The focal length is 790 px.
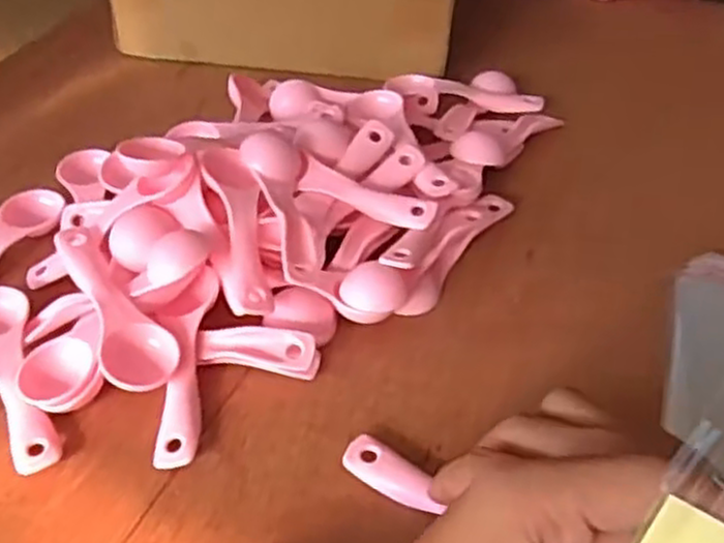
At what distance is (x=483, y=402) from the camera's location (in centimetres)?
39.2

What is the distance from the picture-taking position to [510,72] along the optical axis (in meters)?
0.643

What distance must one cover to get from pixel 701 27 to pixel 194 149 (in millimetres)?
484

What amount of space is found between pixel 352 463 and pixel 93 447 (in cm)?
12.2

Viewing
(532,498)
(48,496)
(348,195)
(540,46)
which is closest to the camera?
(532,498)

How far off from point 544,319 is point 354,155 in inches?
5.99

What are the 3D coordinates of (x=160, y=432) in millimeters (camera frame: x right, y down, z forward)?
(-94, 75, 372)

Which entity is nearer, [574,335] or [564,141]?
[574,335]

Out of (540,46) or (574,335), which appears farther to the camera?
(540,46)

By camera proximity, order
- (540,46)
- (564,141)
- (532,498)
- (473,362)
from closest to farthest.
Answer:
(532,498)
(473,362)
(564,141)
(540,46)

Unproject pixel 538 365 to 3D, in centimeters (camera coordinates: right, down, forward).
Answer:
(9.0, 4.8, 40.7)

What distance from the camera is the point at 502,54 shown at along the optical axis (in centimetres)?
66.0

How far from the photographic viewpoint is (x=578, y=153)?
0.560 meters

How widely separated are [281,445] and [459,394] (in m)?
0.091

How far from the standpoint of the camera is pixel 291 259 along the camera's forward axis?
41.1 cm

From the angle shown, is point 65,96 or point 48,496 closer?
point 48,496

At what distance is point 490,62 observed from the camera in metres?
0.651

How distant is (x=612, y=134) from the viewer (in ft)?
1.890

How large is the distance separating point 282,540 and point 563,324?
187 mm

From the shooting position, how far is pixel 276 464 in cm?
37.0

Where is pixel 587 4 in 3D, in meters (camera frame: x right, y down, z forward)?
(0.216, -0.255, 0.755)

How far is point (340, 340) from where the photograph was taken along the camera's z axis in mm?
424

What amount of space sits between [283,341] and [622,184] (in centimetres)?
26.9
